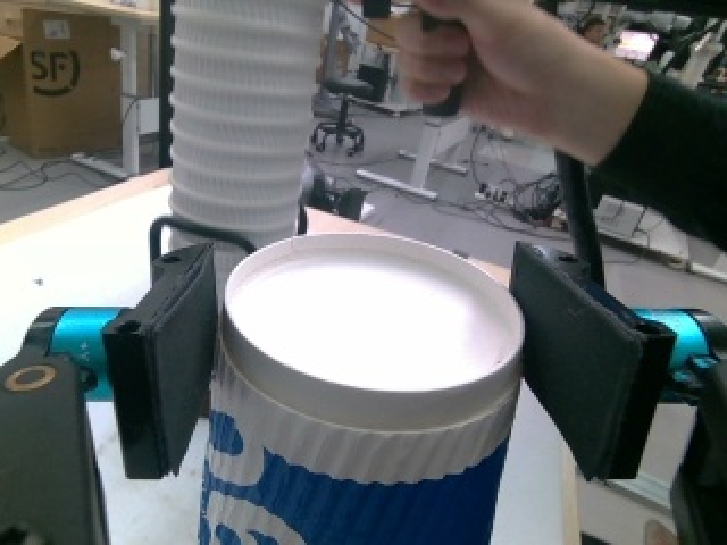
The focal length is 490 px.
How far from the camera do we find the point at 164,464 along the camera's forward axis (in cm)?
7.4

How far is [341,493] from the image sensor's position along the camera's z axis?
77 mm

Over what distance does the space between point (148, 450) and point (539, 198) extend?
3149mm

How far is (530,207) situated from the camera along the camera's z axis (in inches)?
115.76

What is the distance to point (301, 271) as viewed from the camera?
10.7 centimetres

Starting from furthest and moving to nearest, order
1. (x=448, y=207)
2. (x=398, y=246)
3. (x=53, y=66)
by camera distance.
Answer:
(x=448, y=207)
(x=53, y=66)
(x=398, y=246)

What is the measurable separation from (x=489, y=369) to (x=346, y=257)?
4.6cm

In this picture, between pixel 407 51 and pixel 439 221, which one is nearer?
pixel 407 51

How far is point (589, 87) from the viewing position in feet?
0.96

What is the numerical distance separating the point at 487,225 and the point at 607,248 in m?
0.64

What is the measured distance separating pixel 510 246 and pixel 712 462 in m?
2.53

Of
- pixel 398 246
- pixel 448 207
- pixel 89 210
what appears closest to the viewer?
pixel 398 246

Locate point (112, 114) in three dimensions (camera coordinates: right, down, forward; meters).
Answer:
(-1.298, -0.817, 2.435)

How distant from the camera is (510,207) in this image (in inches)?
117.08

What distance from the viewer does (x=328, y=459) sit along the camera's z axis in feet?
0.25

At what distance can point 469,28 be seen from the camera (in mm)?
277

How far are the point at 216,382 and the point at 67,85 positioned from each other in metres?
2.69

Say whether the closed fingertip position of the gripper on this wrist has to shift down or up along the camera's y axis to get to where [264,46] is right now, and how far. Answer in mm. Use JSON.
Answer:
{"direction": "up", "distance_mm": 114}

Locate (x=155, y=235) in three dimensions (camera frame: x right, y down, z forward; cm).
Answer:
(-12.1, -2.2, 27.8)

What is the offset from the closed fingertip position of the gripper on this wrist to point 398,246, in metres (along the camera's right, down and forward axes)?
(0.009, -0.014, 0.008)

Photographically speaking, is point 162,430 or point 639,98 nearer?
point 162,430

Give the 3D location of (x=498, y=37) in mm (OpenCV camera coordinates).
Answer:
(73, -128, 275)

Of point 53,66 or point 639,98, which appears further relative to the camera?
point 53,66

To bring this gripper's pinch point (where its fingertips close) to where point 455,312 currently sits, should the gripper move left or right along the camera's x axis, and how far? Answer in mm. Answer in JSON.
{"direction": "right", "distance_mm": 18}

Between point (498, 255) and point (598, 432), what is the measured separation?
2.39 meters

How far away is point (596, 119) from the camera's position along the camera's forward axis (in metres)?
0.30

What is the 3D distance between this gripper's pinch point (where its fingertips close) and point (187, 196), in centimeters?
18.3
